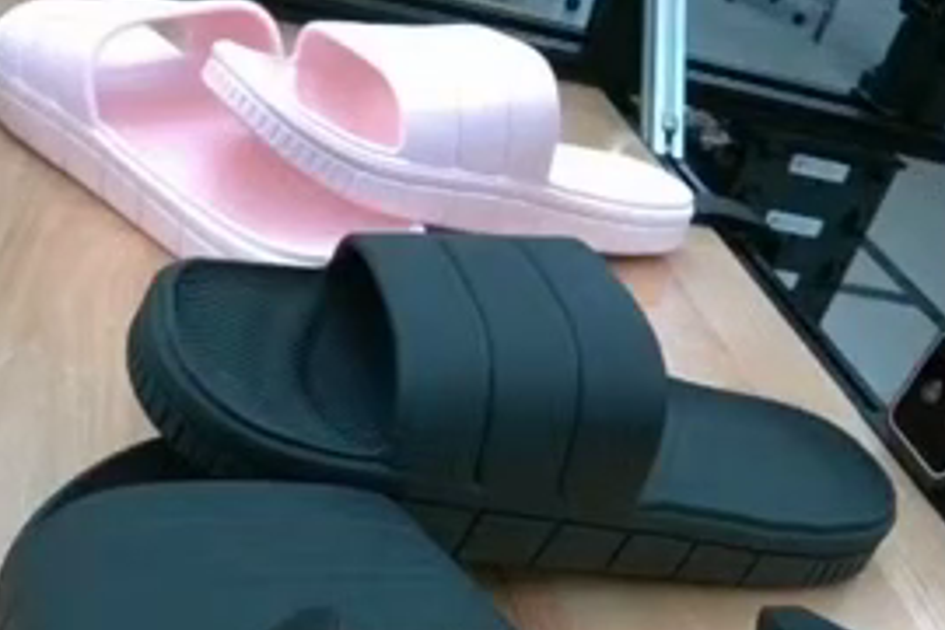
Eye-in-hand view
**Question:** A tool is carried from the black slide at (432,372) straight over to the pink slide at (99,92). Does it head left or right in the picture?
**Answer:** left

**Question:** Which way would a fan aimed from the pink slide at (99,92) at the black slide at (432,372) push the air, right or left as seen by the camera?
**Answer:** right

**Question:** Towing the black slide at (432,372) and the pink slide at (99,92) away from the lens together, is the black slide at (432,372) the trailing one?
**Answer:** yes

